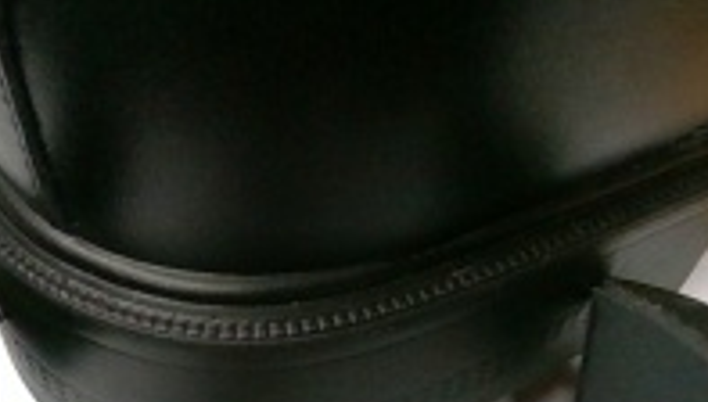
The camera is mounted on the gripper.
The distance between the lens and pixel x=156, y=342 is 73 millimeters.
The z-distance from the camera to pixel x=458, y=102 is 79 millimeters.
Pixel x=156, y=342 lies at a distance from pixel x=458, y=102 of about 37 millimeters.
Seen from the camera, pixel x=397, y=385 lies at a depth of 84 millimeters.
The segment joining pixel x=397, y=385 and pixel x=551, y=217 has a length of 24 millimeters.
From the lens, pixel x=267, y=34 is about 68 millimeters away.
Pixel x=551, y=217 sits 86 millimeters from the camera.
